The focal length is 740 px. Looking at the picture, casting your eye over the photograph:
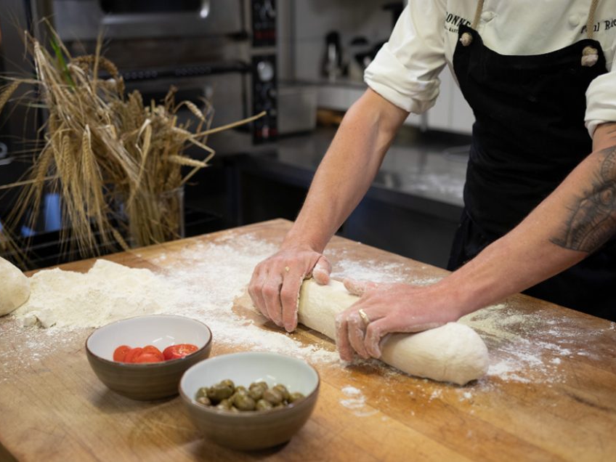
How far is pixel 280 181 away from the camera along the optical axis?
2.81 meters

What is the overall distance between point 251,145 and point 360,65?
28.0 inches

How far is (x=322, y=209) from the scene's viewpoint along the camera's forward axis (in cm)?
156

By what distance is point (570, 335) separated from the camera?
48.6 inches

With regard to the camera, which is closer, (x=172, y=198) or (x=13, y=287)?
(x=13, y=287)

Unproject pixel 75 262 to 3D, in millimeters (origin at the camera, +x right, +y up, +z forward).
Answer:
(-507, -69, 1637)

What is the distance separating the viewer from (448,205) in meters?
2.14

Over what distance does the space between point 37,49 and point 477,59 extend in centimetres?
96

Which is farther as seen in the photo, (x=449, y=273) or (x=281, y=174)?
(x=281, y=174)

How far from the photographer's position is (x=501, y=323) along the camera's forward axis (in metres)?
1.29

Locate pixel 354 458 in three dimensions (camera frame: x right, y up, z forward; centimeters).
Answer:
(6, -28, 91)

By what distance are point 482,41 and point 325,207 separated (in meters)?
0.47

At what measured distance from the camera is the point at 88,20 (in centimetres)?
231

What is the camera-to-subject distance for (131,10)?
2.42 metres

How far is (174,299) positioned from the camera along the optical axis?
56.0 inches

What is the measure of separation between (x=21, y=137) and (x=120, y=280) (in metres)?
0.93

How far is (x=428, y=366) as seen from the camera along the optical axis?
1.08m

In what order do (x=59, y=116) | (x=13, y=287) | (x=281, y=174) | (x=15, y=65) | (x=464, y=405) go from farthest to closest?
(x=281, y=174)
(x=15, y=65)
(x=59, y=116)
(x=13, y=287)
(x=464, y=405)

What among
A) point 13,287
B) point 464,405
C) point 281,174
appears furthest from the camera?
point 281,174

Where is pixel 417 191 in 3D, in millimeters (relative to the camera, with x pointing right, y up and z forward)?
(339, 123, 2295)

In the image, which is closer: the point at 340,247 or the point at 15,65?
the point at 340,247

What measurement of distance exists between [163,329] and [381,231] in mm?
1392

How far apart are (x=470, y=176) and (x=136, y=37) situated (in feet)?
4.24
